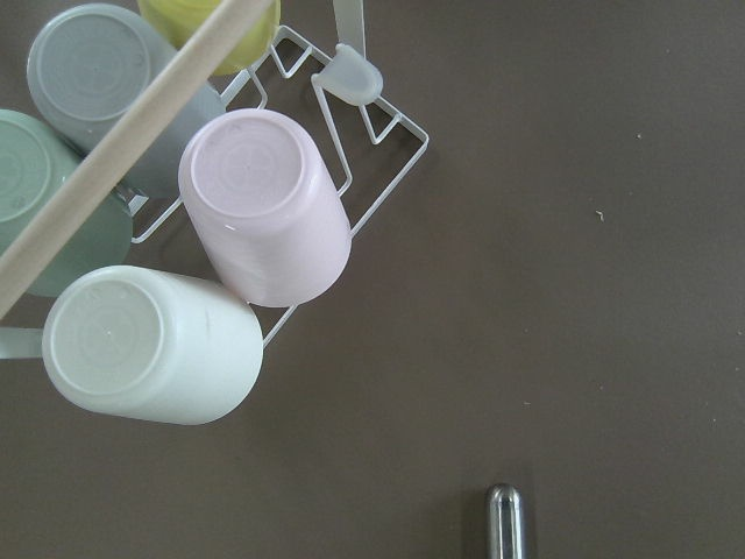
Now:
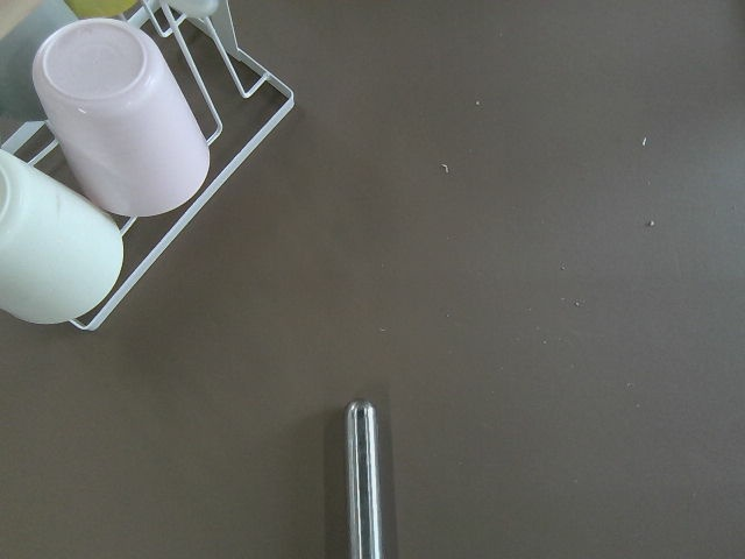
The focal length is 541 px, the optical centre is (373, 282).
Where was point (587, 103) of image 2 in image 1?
out of view
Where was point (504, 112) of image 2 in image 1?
[672, 146]
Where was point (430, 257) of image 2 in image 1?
[581, 321]
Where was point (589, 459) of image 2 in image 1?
out of view
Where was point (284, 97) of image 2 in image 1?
[418, 140]
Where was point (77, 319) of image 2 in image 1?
hidden
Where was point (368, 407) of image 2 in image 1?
[513, 495]
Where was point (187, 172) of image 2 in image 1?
[332, 267]
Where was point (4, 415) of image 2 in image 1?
[137, 485]
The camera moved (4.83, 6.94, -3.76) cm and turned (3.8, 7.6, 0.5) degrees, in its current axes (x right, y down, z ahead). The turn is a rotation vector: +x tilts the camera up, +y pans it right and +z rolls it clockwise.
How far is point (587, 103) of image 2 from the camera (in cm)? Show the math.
Match in image 1: out of view, so can't triangulate
Depth by eye ≈ 45.7 cm
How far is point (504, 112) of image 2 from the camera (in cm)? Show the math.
Match in image 1: (672, 146)
Lens distortion: small
Without the rotation = (672, 146) rotated by (-3.8, -7.6, -0.5) degrees = (580, 188)
Shift in x = 580 - 504 = 76 px
Pixels from centre = 580 - 373 = 207 px
Depth = (focal length * move right - pixels from centre * move ahead) / shift = (541 * 4.83 - 207 * (-3.76)) / 76 = (2613.03 - (-778.32)) / 76 = 3391.35 / 76 = 44.6 cm
